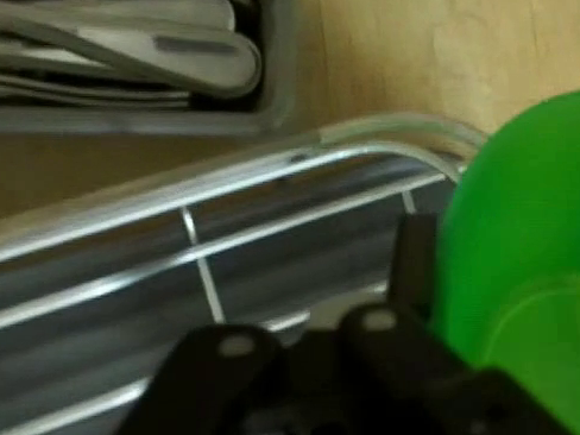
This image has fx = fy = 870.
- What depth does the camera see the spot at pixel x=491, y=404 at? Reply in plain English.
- Estimated at 9.4 centimetres.
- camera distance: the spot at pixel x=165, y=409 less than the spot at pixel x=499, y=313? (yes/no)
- yes
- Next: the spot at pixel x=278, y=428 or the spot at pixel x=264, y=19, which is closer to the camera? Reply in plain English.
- The spot at pixel x=278, y=428 sits closer.
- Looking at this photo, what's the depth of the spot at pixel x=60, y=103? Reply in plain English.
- Its depth is about 32.2 centimetres.
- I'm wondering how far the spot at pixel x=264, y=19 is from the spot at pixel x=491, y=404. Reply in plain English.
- The distance is about 25.1 centimetres.
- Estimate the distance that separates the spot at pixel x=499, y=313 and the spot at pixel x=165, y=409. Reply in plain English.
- It's about 6.6 centimetres.
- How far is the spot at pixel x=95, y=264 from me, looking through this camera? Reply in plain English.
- 30.1 centimetres, roughly.
